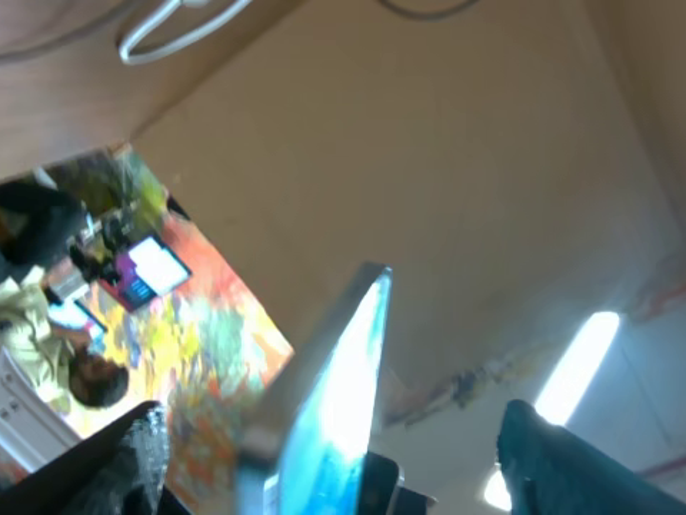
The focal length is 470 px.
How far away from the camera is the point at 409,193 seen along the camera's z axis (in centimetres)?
86.0

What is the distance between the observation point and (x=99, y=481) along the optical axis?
0.221 ft

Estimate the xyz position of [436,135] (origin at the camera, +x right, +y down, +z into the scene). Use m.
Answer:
(0.163, -0.214, 0.814)

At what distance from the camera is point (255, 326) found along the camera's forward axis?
269.1 cm

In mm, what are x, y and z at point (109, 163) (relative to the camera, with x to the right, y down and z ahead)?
(-1172, -469, 2295)

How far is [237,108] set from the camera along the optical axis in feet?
2.74

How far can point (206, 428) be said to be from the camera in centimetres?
293.1

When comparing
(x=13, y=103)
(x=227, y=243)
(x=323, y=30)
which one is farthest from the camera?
(x=227, y=243)

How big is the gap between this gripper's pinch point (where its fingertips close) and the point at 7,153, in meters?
0.60

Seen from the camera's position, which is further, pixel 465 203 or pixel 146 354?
pixel 146 354

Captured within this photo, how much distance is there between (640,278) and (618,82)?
1.239 ft

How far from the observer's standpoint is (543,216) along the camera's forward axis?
856 millimetres

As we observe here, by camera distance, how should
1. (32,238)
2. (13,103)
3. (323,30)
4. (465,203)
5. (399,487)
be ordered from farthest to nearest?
(32,238) > (465,203) > (323,30) > (13,103) > (399,487)

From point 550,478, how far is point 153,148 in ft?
3.08

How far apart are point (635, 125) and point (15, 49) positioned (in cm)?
85.7

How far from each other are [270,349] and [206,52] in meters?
2.25

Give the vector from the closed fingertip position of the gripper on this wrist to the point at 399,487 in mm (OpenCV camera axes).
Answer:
(33, 92, 159)

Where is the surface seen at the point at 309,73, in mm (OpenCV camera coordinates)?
(-58, -316, 797)

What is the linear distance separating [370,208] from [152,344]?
2295 mm

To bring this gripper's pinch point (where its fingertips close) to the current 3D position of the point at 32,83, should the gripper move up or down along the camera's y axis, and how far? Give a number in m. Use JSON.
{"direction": "up", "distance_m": 0.188}

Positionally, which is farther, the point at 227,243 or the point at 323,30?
the point at 227,243

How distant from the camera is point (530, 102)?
77.9cm

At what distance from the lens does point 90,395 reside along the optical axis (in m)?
2.30

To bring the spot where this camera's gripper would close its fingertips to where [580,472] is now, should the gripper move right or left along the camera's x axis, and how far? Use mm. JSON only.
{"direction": "right", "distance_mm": 37}

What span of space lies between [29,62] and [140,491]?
16.19 inches

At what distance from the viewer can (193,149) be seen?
2.882 ft
